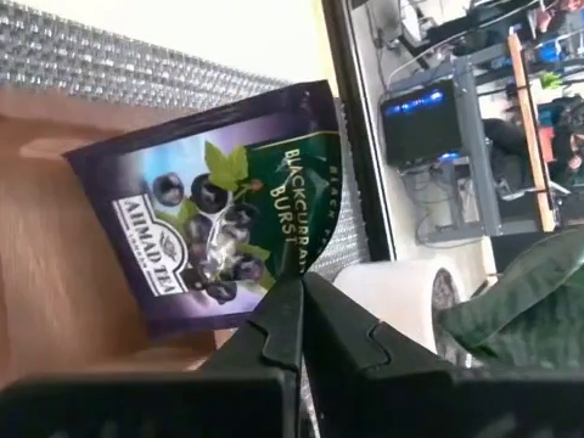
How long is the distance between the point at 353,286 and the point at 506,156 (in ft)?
8.280

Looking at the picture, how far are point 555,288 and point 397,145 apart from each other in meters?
2.423

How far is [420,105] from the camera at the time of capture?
2.465 metres

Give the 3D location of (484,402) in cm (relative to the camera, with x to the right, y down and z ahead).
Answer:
(1.7, 1.7, 3.6)

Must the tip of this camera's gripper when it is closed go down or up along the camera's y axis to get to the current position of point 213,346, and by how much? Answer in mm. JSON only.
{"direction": "down", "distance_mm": 28}

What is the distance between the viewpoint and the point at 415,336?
0.811ft

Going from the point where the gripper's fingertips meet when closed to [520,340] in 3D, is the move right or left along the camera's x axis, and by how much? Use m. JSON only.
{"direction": "right", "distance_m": 0.124}

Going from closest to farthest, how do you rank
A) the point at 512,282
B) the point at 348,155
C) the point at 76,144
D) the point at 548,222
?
the point at 76,144 < the point at 512,282 < the point at 348,155 < the point at 548,222

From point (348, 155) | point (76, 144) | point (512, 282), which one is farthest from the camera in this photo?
point (348, 155)

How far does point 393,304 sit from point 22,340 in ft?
0.682

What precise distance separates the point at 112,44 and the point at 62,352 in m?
0.136

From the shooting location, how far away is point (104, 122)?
10.1 centimetres

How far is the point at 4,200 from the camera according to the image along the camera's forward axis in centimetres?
12.6

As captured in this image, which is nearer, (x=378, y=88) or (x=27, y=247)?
(x=27, y=247)

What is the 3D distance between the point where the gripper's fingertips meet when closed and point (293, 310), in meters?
0.030

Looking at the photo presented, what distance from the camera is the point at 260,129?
0.099 meters

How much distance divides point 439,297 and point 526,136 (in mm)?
2497

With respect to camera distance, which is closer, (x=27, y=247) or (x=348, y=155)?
(x=27, y=247)

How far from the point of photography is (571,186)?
2.663 m

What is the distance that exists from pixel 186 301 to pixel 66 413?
9.0cm

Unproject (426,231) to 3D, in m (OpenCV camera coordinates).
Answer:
(0.963, 0.092, 2.906)

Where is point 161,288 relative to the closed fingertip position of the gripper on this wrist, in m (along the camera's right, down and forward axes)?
(-0.045, 0.003, 0.013)

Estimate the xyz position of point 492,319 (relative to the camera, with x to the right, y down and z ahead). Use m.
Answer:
(0.118, 0.060, 0.240)

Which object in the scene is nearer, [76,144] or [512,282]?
[76,144]

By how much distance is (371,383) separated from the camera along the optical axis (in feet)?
0.180

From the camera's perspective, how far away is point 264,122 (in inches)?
3.86

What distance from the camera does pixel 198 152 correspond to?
0.103 metres
